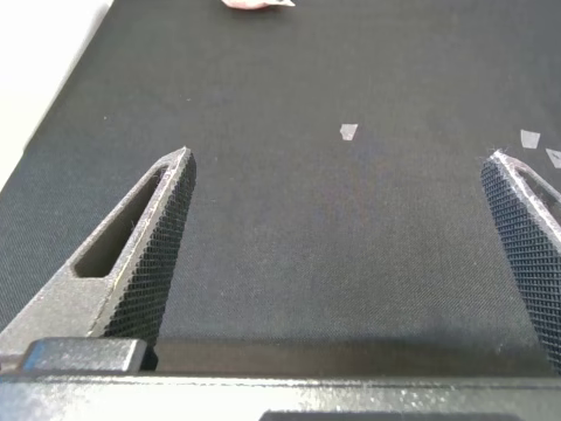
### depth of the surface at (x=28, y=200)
38.7 centimeters.

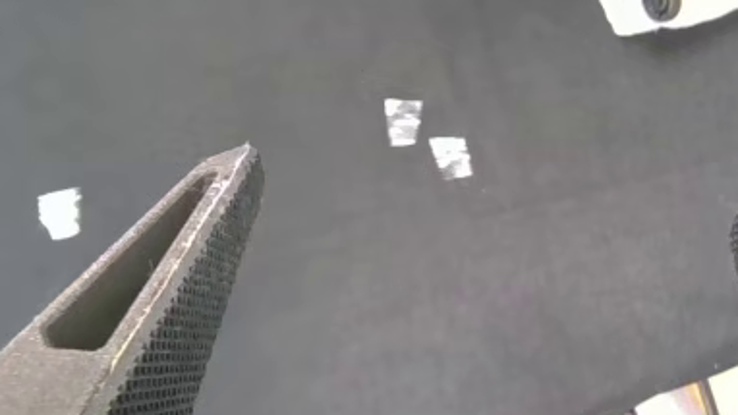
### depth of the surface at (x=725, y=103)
39.5 centimeters.

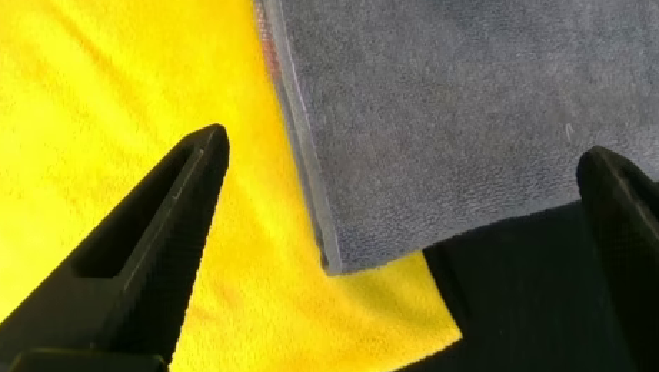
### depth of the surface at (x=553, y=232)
22.1 centimeters.

